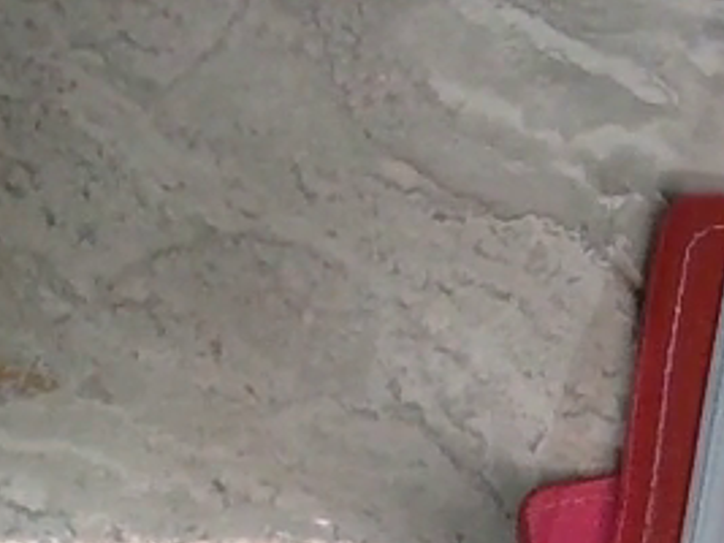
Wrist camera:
The camera sees the point at <524, 338> at a depth of 14.3 cm.
The point at <202, 395> lies at roughly 13.0 cm from the camera.
The image puts the point at <446, 506> at a depth of 14.5 cm.
distance from the point at <150, 481> to the point at <372, 492> is roughly 3.0 cm
Along the camera's viewing axis, the point at <150, 481> is 13.1 cm out.
Going straight from the point at <440, 120> to the point at <524, 338> covers 3.1 cm.
The range from the camera to the point at <671, 457> is 14.9 cm.
The Euclidean distance from the point at <446, 506> to the point at <671, 457> measures 3.3 cm.
